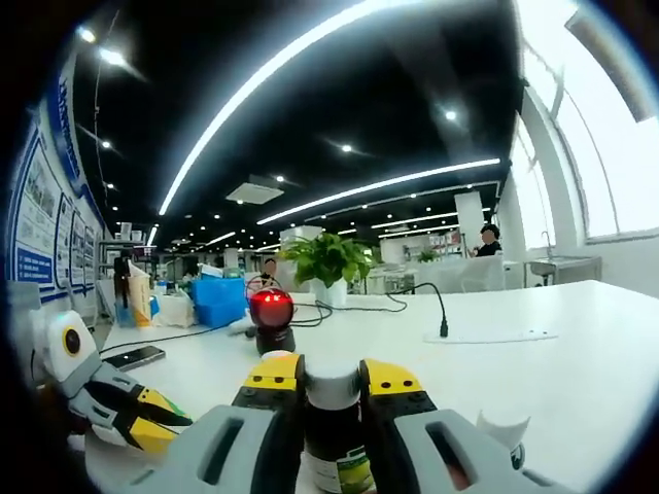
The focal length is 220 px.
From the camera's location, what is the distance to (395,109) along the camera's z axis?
7.611 ft

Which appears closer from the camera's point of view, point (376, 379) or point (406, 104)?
point (376, 379)

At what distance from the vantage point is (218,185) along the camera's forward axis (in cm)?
378.3

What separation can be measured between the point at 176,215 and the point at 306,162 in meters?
4.11

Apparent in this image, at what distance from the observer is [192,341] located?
42.5cm

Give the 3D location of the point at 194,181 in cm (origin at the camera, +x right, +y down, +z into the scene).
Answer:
(-290.1, -143.7, 343.3)

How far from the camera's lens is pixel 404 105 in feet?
7.32

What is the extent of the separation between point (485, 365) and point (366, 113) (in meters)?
2.95

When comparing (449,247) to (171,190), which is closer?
(171,190)

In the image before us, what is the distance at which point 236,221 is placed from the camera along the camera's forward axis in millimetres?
5272

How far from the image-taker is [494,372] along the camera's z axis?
21.9cm

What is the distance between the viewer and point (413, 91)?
1967 mm

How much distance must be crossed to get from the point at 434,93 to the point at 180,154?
3761 mm

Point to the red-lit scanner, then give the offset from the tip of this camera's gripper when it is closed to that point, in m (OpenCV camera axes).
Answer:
(271, 314), offset (-0.137, 0.055, 0.246)

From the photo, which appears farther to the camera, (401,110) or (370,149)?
(370,149)

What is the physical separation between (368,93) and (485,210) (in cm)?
481.1

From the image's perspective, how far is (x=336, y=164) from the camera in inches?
140.36

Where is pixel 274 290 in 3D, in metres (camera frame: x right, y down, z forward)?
(-0.127, 0.070, 0.401)
